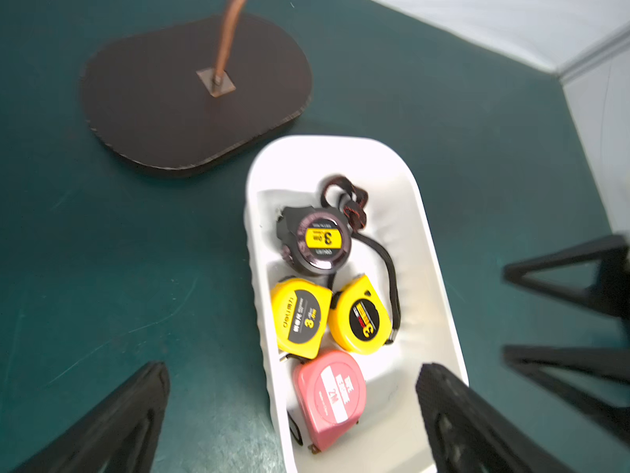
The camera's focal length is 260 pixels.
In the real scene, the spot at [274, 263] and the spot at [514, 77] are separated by 0.593 m, point to point.
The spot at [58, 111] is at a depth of 0.185 m.
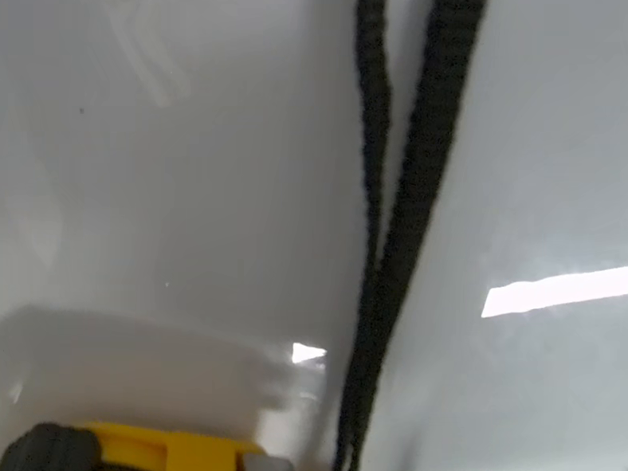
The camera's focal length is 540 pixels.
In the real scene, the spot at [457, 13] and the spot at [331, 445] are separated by 0.070 m, point to point.
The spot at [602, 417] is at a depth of 0.100 m.
